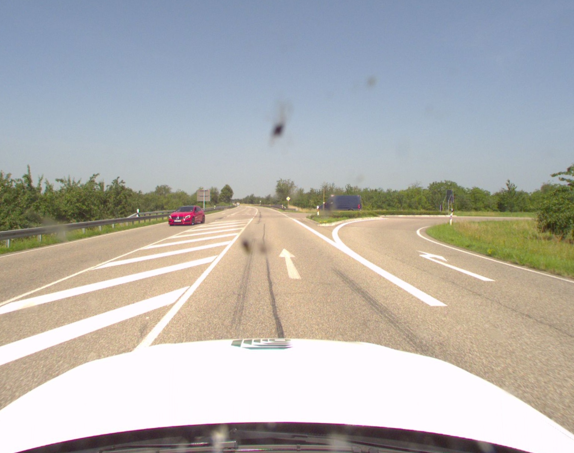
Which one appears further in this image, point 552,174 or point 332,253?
point 552,174

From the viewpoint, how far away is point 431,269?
906 centimetres

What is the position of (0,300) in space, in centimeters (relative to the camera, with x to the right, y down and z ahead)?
(-481, 122, 581)

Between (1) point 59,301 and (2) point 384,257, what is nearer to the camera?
(1) point 59,301

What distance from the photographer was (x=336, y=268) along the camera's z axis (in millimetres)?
8972

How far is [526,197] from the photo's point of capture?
207ft

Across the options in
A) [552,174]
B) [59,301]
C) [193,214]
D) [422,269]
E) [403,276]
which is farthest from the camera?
[193,214]

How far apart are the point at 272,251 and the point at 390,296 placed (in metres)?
6.01

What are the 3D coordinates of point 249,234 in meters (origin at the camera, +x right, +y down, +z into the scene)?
(-1.98, 0.37, 18.33)

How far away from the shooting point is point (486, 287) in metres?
7.27

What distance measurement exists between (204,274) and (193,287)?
133cm

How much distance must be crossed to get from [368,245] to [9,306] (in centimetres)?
1119

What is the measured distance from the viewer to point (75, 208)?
2361cm

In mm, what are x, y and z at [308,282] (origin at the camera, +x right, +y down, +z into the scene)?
(380, 1057, 7256)

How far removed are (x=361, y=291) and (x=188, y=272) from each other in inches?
152

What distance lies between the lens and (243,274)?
7990 mm

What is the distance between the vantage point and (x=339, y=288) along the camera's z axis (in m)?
6.85

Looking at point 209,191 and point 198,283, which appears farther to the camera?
point 209,191

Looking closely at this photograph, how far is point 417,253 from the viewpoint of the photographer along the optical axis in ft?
40.1

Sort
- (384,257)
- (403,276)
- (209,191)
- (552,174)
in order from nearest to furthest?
(403,276) → (384,257) → (552,174) → (209,191)

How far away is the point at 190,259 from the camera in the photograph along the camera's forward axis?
10159 millimetres

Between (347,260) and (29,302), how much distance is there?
741cm

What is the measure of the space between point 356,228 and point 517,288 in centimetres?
1583
